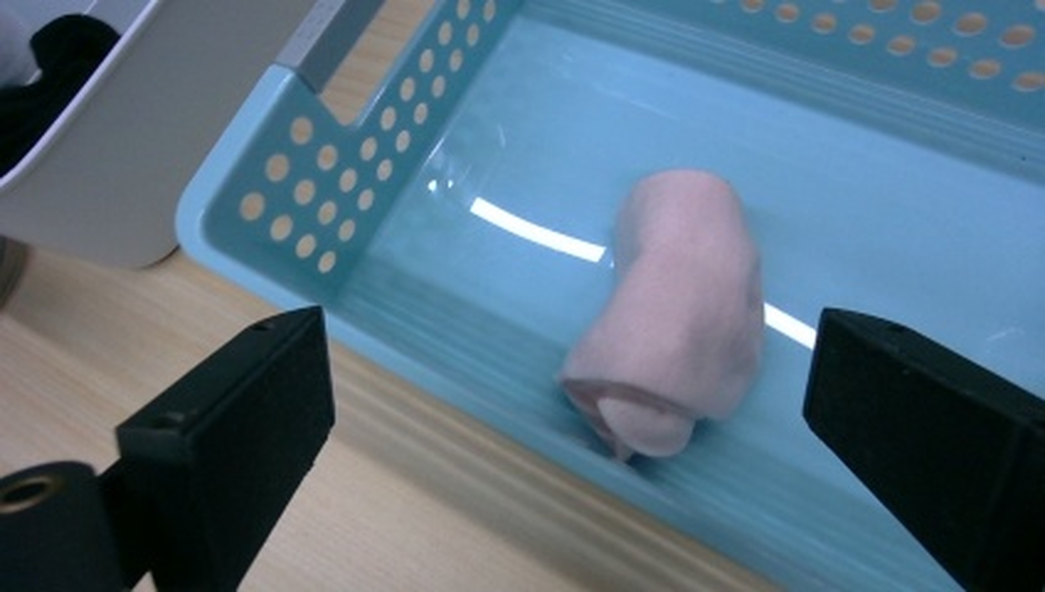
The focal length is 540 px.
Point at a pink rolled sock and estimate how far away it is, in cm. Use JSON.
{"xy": [676, 324], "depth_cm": 16.0}
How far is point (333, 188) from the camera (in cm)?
20.0
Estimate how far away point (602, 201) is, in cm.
23.0
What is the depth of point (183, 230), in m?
0.154
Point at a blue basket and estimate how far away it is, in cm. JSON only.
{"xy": [306, 186], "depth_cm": 18.8}
